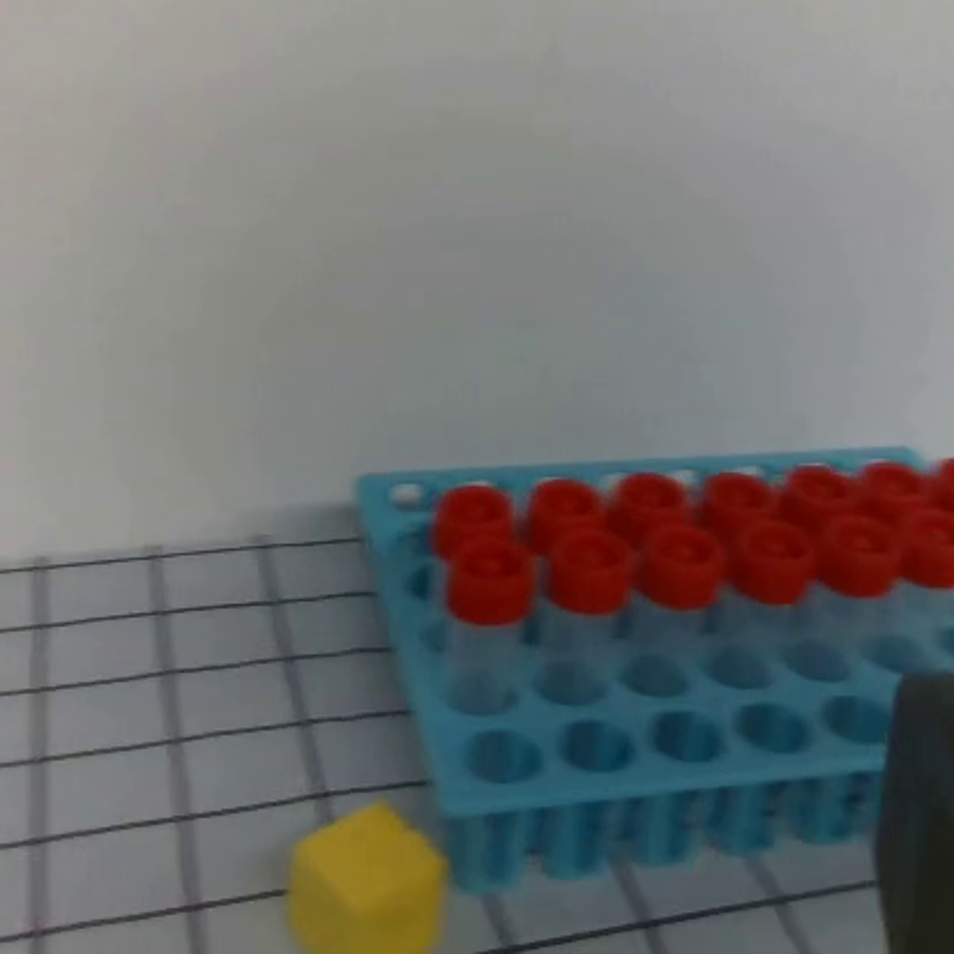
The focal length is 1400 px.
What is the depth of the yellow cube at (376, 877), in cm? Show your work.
True span ≈ 4.9 cm
Edges: (291, 877), (443, 877)
Span in pixels = 443 − 291 = 152 px
Distance from the camera = focal length × true span / span in pixels = 1400 × 4.9 / 152 = 45.1 cm
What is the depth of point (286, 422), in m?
0.636
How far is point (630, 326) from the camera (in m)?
0.655
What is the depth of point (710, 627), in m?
0.488
